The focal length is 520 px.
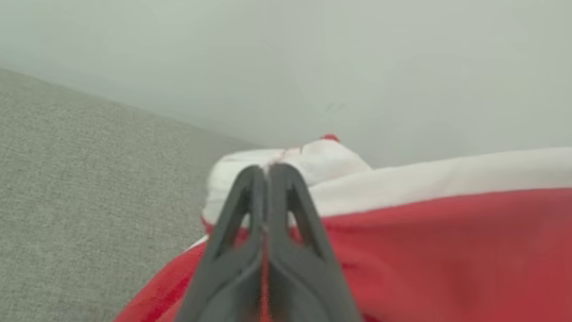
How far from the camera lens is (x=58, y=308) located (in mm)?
204

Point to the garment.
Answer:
(479, 293)

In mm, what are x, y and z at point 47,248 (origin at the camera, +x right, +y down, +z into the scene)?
(-108, 40, 227)

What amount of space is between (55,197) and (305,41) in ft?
1.158

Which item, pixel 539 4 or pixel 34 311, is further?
pixel 539 4

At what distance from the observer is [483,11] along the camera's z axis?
56.7 cm

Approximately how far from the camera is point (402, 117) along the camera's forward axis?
61.5 centimetres

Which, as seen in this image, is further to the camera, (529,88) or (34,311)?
(529,88)

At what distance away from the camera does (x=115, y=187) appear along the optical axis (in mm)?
285

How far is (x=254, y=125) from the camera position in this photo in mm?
585

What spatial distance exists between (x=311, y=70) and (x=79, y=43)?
0.243 meters

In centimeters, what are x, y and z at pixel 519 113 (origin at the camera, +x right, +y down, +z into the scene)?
(28.6, -5.8, 64.2)

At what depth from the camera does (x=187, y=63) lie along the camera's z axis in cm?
53.5

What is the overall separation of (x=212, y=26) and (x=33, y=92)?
22.2 cm

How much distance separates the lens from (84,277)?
0.730 feet

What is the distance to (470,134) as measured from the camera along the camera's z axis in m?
0.644

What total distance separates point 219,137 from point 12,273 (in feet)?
0.730
